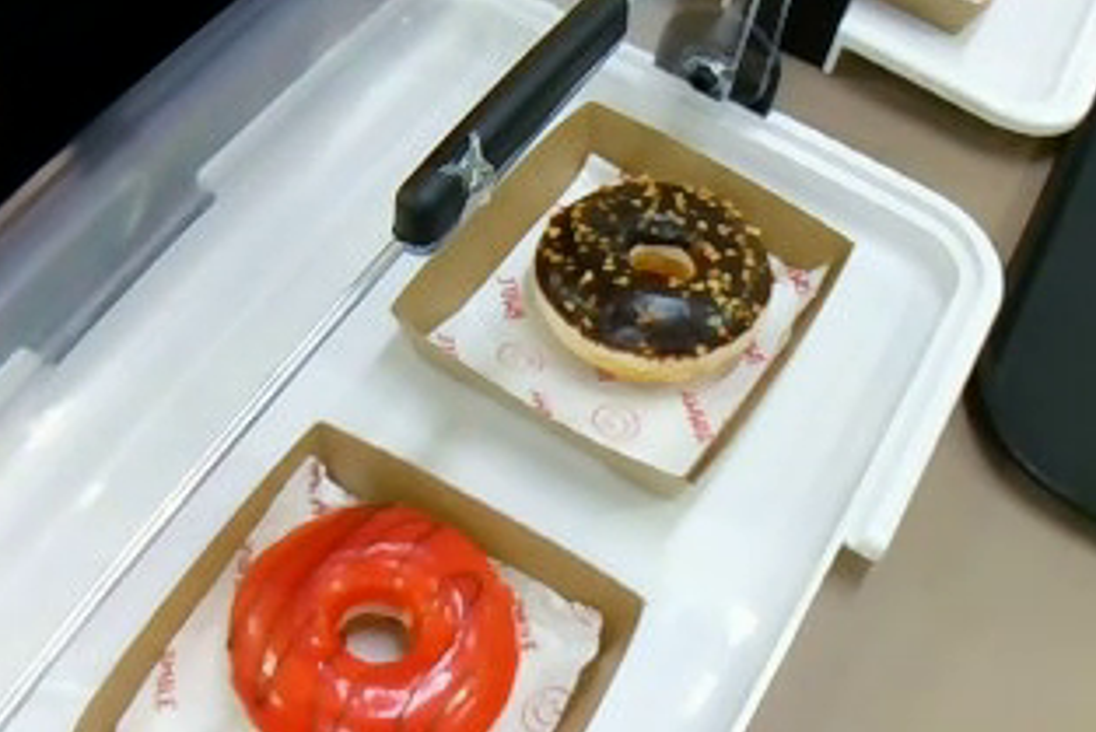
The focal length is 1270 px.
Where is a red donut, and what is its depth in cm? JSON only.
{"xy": [362, 719], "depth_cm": 36.9}
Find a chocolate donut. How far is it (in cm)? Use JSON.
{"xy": [649, 264], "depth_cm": 48.8}
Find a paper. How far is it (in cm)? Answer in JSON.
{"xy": [663, 429], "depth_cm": 47.7}
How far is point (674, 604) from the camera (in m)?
0.44
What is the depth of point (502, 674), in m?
0.39
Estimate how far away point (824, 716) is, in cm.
43.5
